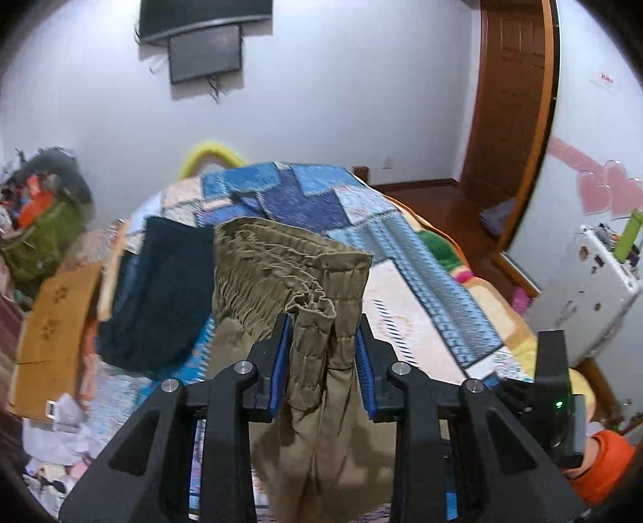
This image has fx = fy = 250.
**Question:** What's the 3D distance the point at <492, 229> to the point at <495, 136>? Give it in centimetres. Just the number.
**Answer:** 86.8

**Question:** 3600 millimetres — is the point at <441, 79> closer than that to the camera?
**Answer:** Yes.

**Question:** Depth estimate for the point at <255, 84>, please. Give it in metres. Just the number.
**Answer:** 1.114

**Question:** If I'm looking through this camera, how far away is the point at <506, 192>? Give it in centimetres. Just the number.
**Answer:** 160.3

